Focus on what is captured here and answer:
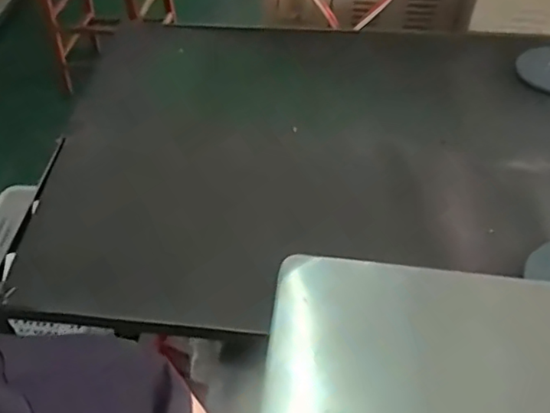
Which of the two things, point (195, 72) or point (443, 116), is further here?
point (195, 72)

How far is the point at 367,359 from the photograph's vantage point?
63.5cm

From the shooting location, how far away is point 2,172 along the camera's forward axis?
2.00 meters

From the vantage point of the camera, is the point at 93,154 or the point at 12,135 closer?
the point at 93,154

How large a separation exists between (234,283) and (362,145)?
0.31 meters

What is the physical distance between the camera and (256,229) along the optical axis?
914 millimetres

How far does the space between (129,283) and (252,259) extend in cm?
19.2

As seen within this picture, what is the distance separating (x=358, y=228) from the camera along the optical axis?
3.047 ft

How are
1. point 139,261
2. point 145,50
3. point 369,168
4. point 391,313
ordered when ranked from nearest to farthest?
point 391,313, point 139,261, point 369,168, point 145,50

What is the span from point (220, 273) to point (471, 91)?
0.56m

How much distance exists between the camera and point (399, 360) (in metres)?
0.63

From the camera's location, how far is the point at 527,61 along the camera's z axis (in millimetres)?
1135

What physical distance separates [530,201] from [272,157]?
1.332 ft

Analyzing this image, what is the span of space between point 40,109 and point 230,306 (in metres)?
1.45

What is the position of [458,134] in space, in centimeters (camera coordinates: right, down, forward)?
(30.7, -12.3, 99.6)

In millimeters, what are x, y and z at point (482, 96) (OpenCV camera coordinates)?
(369, -199, 1051)

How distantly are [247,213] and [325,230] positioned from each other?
127mm

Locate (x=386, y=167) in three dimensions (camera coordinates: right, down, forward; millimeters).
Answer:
(181, -66, 963)

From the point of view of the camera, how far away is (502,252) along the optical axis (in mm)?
891

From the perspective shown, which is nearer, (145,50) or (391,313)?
(391,313)

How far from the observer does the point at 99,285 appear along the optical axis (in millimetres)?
852

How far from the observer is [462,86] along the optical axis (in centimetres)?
105.2

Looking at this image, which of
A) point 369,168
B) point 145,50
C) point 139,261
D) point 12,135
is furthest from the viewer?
point 12,135
